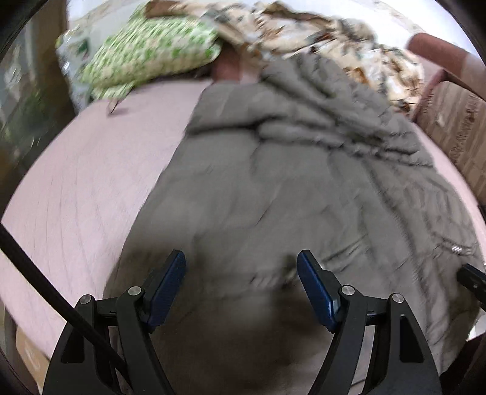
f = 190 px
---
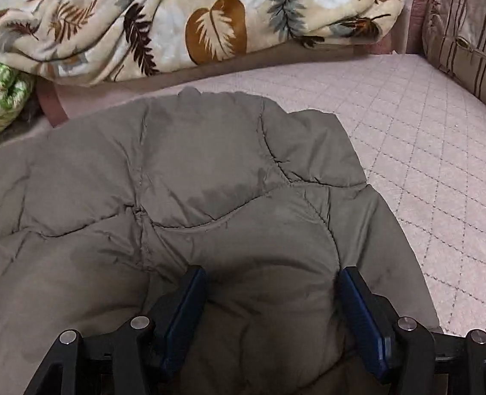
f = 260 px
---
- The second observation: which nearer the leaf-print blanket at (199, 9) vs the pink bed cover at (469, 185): pink bed cover
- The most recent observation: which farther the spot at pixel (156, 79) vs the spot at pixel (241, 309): spot at pixel (156, 79)
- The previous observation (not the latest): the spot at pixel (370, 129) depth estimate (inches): 8.5
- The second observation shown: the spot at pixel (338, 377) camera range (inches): 3.4
